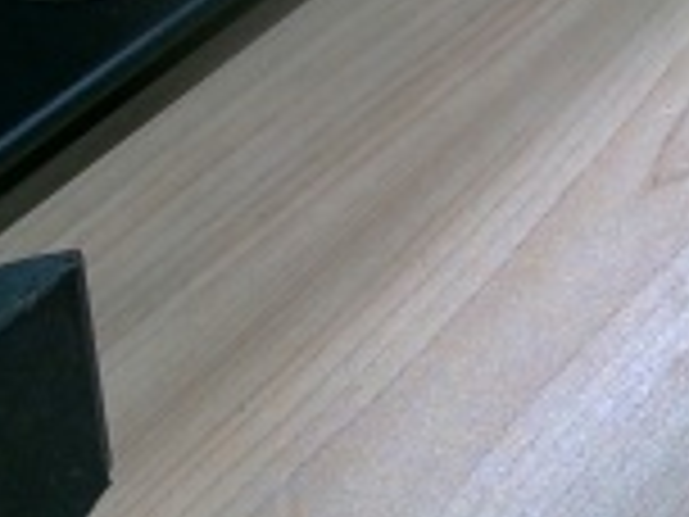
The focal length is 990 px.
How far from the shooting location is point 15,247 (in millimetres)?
167

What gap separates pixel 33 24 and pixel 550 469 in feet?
0.437

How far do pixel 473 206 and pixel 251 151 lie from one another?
4.3 cm

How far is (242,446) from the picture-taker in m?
0.125

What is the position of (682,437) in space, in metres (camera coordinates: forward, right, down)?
(0.105, 0.037, 0.020)

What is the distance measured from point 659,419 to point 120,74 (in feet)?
0.358

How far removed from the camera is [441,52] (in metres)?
0.165

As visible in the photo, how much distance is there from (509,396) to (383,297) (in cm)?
2.5

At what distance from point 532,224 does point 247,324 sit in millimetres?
41

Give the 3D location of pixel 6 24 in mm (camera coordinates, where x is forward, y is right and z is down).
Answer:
(194, -63, -44)

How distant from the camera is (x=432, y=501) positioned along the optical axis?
0.111 m

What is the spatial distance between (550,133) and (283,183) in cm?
4.2

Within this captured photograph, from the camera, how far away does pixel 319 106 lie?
16.6 centimetres

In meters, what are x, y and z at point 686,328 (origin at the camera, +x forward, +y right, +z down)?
(0.114, 0.041, 0.008)

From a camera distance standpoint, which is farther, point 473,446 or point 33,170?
point 33,170

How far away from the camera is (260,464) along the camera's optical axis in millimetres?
123

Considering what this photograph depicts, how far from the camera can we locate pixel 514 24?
164 millimetres

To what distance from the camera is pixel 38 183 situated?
0.576ft

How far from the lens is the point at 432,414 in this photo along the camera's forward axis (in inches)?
4.66
